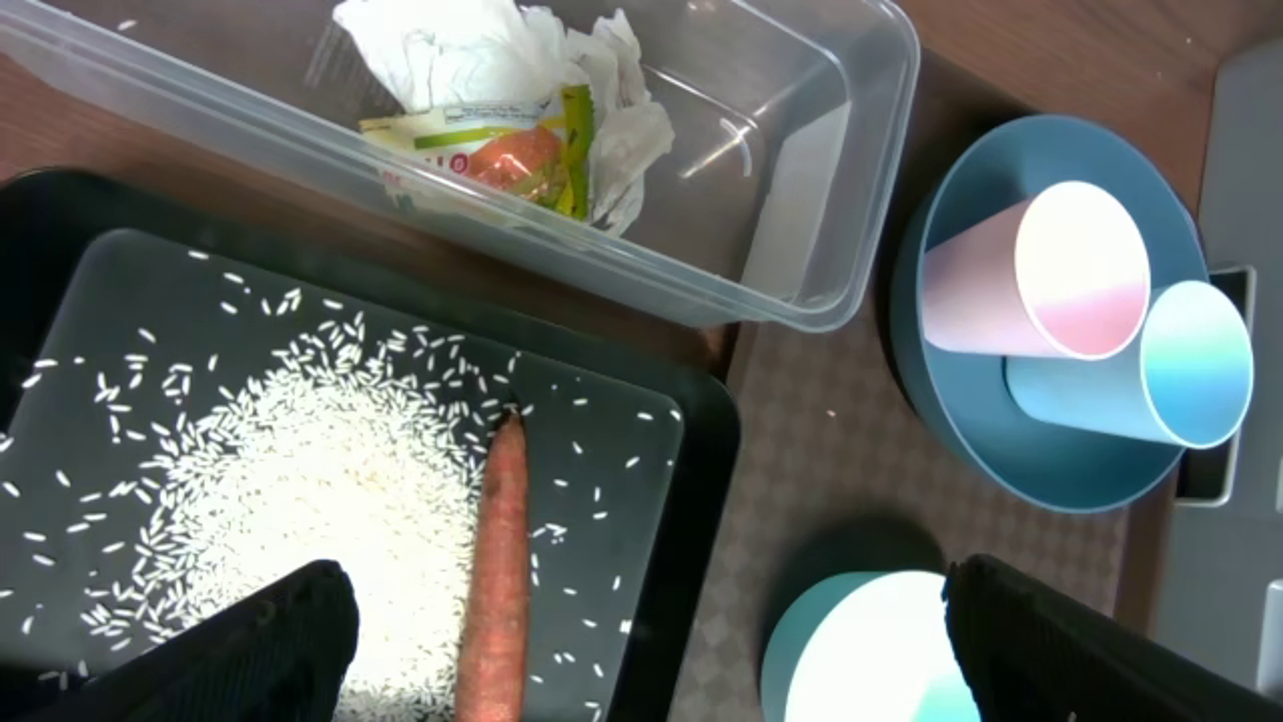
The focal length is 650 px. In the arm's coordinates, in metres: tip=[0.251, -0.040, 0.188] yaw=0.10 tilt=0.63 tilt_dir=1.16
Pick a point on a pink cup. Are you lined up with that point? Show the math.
Pink cup: at (1023, 299)
Spot straight below the gripper: (497, 479)
Gap right in the image ≈ 0.199 m
Gap up in the image ≈ 0.073 m
Image right, in the arm's axes = (cos(yaw), sin(yaw)) = (cos(0.10), sin(0.10)) = (0.995, 0.100)
Image up, in the arm's axes = (-sin(yaw), cos(yaw)) = (-0.100, 0.995)
Move = gap right * image right + gap up * image up = 0.199 * (0.995, 0.100) + 0.073 * (-0.100, 0.995) = (0.191, 0.093) m
New position = tip + move = (0.251, -0.040) + (0.191, 0.093) = (0.442, 0.053) m
Distance to move = sqrt(0.191^2 + 0.093^2) = 0.212 m
Lined up (within 0.02 m)? 0.212 >= 0.02, so no
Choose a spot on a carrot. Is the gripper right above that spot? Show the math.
Carrot: at (492, 658)
Spot straight below the gripper: (497, 479)
Gap right in the image ≈ -0.002 m
Gap up in the image ≈ -0.068 m
Image right, in the arm's axes = (cos(yaw), sin(yaw)) = (cos(0.10), sin(0.10)) = (0.995, 0.100)
Image up, in the arm's axes = (-sin(yaw), cos(yaw)) = (-0.100, 0.995)
Move = gap right * image right + gap up * image up = -0.002 * (0.995, 0.100) + (-0.068) * (-0.100, 0.995) = (0.005, -0.068) m
New position = tip + move = (0.251, -0.040) + (0.005, -0.068) = (0.256, -0.108) m
Distance to move = sqrt(0.005^2 + (-0.068)^2) = 0.068 m
Lined up (within 0.02 m)? 0.068 >= 0.02, so no
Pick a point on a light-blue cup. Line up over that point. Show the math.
Light-blue cup: at (1165, 394)
Spot straight below the gripper: (497, 479)
Gap right in the image ≈ 0.312 m
Gap up in the image ≈ 0.037 m
Image right, in the arm's axes = (cos(yaw), sin(yaw)) = (cos(0.10), sin(0.10)) = (0.995, 0.100)
Image up, in the arm's axes = (-sin(yaw), cos(yaw)) = (-0.100, 0.995)
Move = gap right * image right + gap up * image up = 0.312 * (0.995, 0.100) + 0.037 * (-0.100, 0.995) = (0.307, 0.068) m
New position = tip + move = (0.251, -0.040) + (0.307, 0.068) = (0.558, 0.028) m
Distance to move = sqrt(0.307^2 + 0.068^2) = 0.314 m
Lined up already (within 0.02 m)? 0.314 >= 0.02, so no
